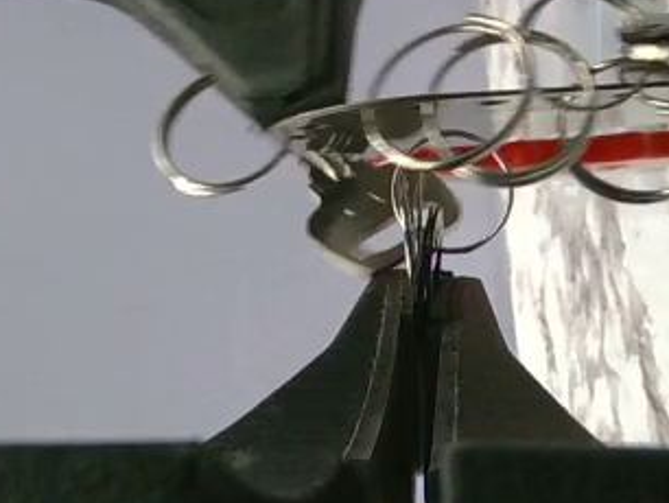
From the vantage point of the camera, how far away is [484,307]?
128mm

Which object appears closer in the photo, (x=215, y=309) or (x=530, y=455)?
(x=530, y=455)

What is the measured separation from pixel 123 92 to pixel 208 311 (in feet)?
0.67

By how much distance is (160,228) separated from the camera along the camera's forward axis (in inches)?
29.47

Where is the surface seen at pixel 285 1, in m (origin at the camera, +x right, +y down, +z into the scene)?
(-0.008, -0.040, 0.137)

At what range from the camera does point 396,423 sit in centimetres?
9.5

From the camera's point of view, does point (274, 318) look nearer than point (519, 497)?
No

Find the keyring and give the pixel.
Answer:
(510,202)

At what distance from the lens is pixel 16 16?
769 millimetres

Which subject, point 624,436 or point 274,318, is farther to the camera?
point 274,318

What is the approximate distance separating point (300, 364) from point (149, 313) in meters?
0.13

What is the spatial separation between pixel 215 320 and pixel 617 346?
33.9 centimetres

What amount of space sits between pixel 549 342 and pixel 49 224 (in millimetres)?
416

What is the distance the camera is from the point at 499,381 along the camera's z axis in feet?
0.32

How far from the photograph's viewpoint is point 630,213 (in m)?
0.53

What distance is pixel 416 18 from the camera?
32.81 inches

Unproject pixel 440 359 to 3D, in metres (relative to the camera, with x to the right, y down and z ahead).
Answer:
(0.013, 0.013, 0.105)

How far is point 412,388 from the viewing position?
11.1 centimetres
